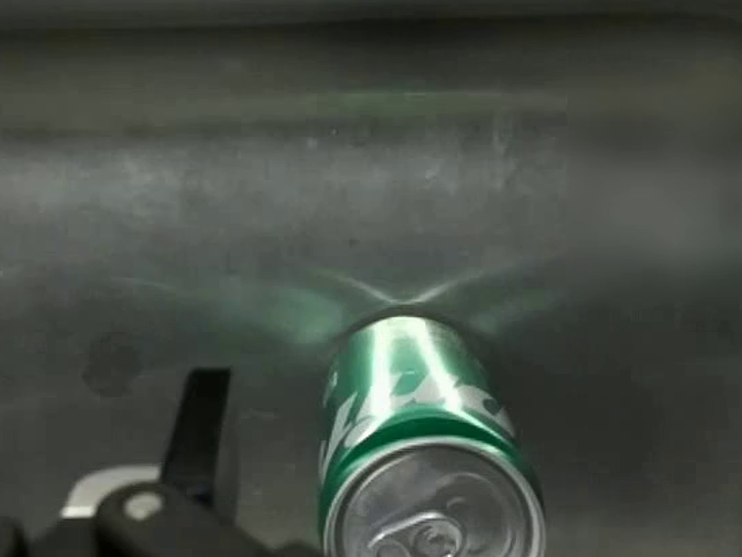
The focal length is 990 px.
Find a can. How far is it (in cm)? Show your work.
Position in the image: (429, 491)
Opposite edges: (318, 472), (532, 472)
Apparent size = 532 - 318 = 214 px
True size ~ 5.6 cm
Depth = focal length * true size / apparent size = 990 * 5.6 / 214 = 25.9 cm
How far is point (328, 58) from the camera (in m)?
0.31
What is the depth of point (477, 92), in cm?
31.1
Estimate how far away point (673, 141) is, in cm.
31.4
